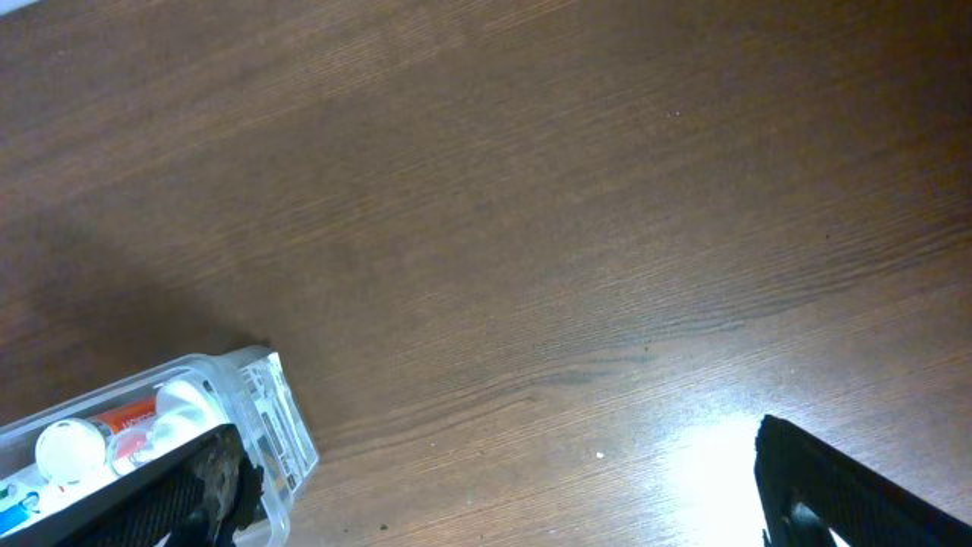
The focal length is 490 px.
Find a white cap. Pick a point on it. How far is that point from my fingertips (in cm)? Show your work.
Where the fingertips would meet: pixel (480, 452), depth ≈ 9.5 cm
White cap: pixel (69, 450), depth ≈ 25.0 cm
Ahead = object depth − fingertip depth = 25.0 − 9.5 = 15.5 cm
Right of the fingertips ≈ -21.1 cm
Down from the fingertips ≈ 5.7 cm
Distance = √(ahead² + right² + down²) = √(15.5² + (-21.1)² + 5.7²) = 26.8 cm
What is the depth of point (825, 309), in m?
0.376
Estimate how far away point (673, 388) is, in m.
0.383
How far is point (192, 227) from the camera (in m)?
0.386
